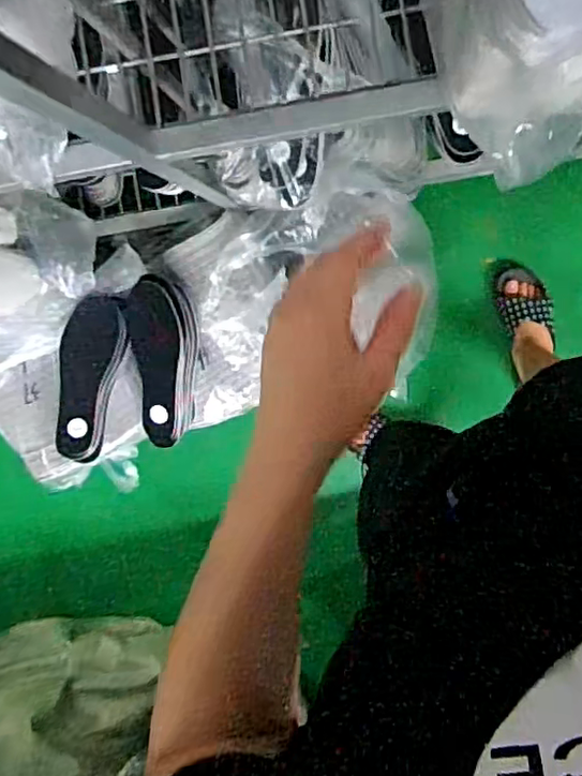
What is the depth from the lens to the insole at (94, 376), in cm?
98.5
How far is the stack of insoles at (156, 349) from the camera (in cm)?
99.7
